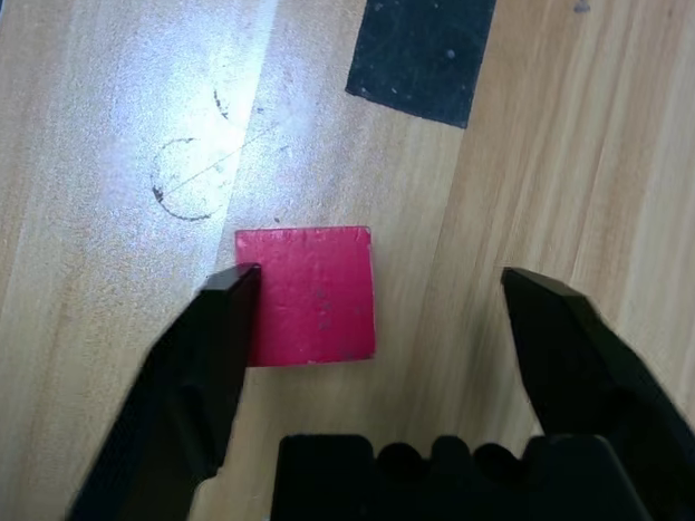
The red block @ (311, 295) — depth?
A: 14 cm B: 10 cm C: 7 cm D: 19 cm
A

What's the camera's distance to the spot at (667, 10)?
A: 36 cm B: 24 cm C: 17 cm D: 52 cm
C

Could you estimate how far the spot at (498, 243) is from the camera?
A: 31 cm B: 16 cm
B

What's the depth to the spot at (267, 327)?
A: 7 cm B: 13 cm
B

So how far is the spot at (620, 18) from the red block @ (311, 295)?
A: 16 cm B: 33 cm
A

